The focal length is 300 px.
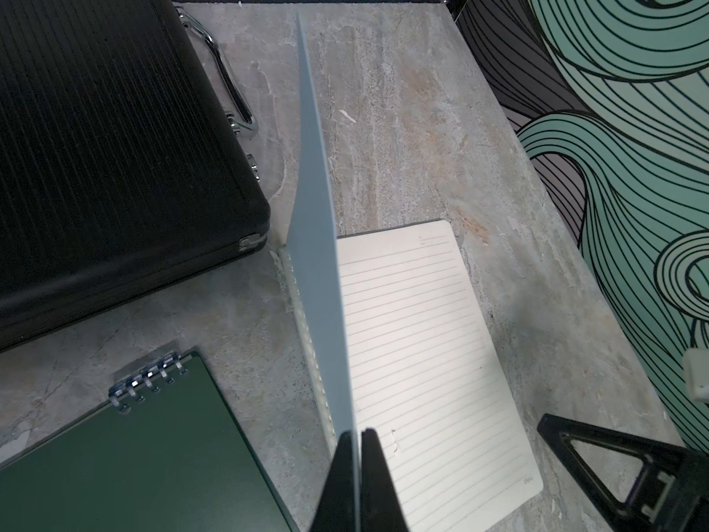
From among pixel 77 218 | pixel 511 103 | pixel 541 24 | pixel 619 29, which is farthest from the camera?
pixel 511 103

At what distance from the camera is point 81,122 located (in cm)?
18.1

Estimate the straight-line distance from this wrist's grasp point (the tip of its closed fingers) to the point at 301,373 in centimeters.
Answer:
15.4

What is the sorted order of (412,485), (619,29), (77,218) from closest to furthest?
(77,218) → (412,485) → (619,29)

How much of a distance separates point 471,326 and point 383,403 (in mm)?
120

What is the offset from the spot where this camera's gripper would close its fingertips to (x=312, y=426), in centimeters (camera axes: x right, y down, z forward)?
(-3.4, 6.5, 13.6)

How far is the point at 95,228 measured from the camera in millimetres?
168

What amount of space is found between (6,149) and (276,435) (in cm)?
22.8

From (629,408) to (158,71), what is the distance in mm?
560

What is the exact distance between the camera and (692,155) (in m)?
0.338

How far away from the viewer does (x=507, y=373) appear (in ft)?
0.990

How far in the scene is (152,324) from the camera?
21.7 cm

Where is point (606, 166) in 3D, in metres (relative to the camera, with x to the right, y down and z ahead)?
(0.346, -0.127, 0.406)

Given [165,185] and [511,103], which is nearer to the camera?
[165,185]

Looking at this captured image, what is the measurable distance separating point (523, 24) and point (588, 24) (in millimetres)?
88

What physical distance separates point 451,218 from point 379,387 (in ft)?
0.631

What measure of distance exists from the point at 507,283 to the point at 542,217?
0.122m

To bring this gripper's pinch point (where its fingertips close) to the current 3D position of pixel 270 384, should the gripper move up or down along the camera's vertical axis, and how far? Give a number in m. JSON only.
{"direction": "down", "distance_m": 0.034}

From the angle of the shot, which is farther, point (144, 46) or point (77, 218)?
point (144, 46)

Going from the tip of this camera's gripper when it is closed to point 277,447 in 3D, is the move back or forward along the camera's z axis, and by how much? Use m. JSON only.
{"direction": "forward", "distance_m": 0.125}

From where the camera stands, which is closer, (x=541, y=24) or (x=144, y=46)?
(x=144, y=46)

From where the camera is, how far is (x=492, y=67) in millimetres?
493

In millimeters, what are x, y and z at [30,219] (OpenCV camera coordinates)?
(-170, -23, 159)

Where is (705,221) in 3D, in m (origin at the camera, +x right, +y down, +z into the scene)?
(0.412, -0.049, 0.345)

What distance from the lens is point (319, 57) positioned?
0.341 m

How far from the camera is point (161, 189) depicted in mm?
185

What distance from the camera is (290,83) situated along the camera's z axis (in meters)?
0.317
